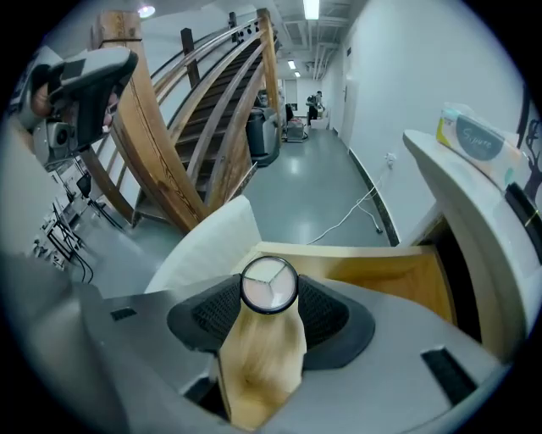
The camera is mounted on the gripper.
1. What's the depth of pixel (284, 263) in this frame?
around 4.1 inches
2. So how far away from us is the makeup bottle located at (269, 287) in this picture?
around 3.8 inches
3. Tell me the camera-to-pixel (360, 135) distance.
around 52.0 inches
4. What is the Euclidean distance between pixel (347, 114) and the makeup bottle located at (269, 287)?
around 111.4 inches
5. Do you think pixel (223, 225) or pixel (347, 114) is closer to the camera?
pixel (223, 225)
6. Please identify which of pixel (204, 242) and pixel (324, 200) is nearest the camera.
pixel (204, 242)
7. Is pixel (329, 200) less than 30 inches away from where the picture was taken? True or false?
false
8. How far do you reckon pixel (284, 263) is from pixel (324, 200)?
around 44.7 inches
